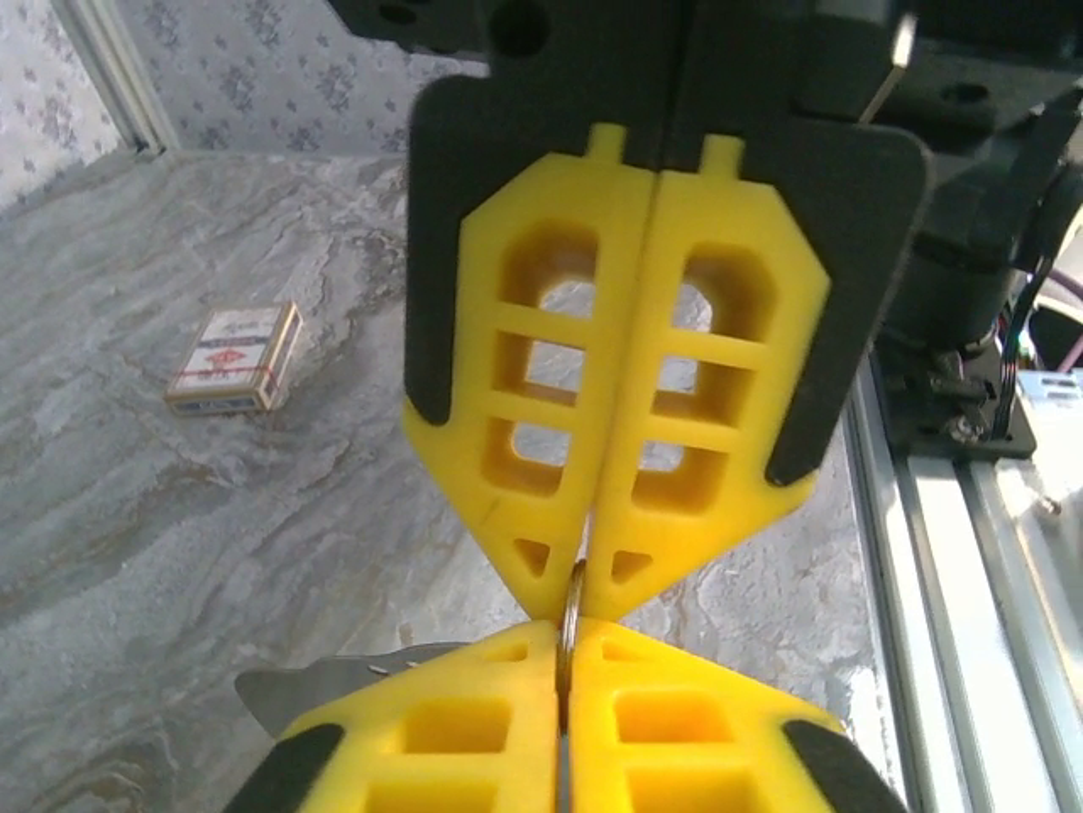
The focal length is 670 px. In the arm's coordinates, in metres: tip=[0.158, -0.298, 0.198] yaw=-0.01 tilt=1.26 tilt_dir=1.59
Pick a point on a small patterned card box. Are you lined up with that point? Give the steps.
Small patterned card box: pixel (237, 354)
Spot straight below the gripper: (559, 657)
Error right in the image ≈ -0.210 m
Error up in the image ≈ 0.274 m
Image right, in the arm's axes = (cos(yaw), sin(yaw)) = (cos(-0.01), sin(-0.01)) = (1.000, -0.010)
Image up, in the arm's axes = (-sin(yaw), cos(yaw)) = (0.010, 1.000)
Move = error right × image right + error up × image up = -0.210 × (1.000, -0.010) + 0.274 × (0.010, 1.000) = (-0.207, 0.276) m
Goal = tip + move = (0.158, -0.298) + (-0.207, 0.276) = (-0.049, -0.022) m
Distance to move = √((-0.207)² + 0.276²) = 0.345 m
Lined up (within 0.02 m)? 0.345 ≥ 0.02, so no
